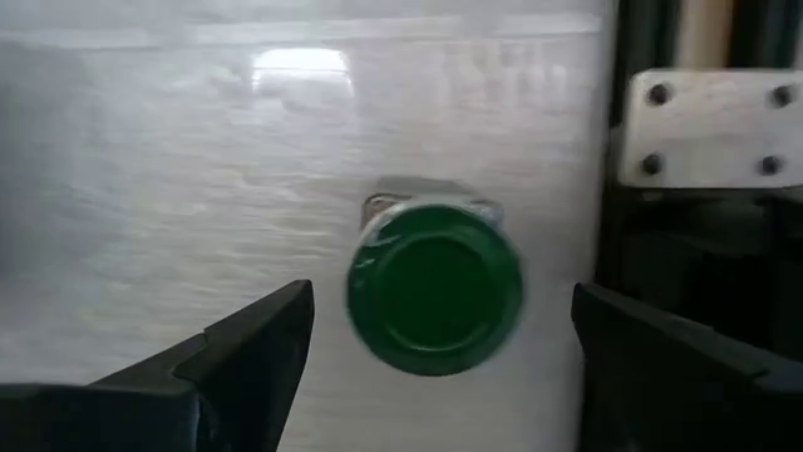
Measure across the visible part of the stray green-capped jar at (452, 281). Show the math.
True size ≈ 4.3 cm
Edge pixels: (346, 281), (522, 281)
Apparent size = 522 - 346 = 176 px
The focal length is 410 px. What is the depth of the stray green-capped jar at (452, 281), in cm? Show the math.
Depth = focal length * true size / apparent size = 410 * 4.3 / 176 = 10.0 cm
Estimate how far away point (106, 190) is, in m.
0.200
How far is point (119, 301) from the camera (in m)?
0.211
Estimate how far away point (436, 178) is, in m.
0.204
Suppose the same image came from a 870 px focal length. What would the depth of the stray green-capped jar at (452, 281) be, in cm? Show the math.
Depth = focal length * true size / apparent size = 870 * 4.3 / 176 = 21.3 cm
